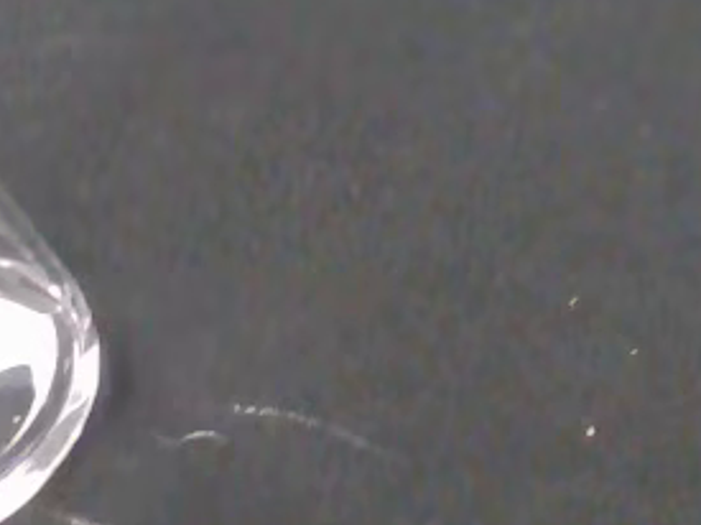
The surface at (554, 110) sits 288 mm from the camera.
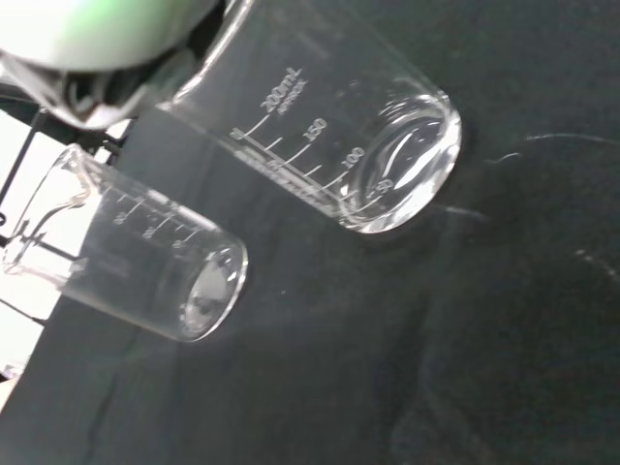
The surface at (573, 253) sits 158 mm from the camera.
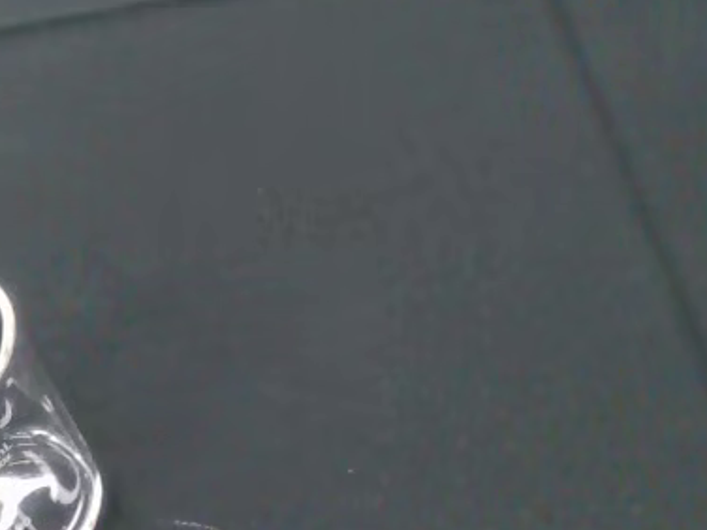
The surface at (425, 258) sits 448 mm from the camera.
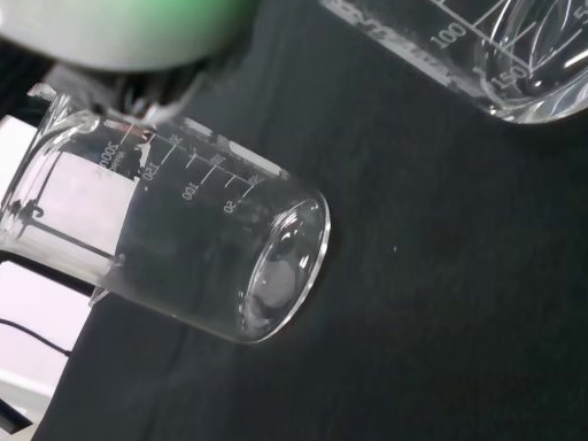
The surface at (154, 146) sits 218 mm from the camera.
